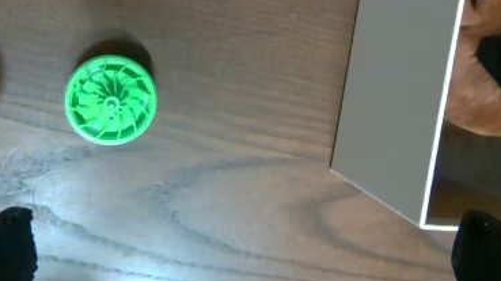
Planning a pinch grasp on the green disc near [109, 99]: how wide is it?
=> about 5.1 centimetres
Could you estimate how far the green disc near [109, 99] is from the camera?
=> about 24.9 centimetres
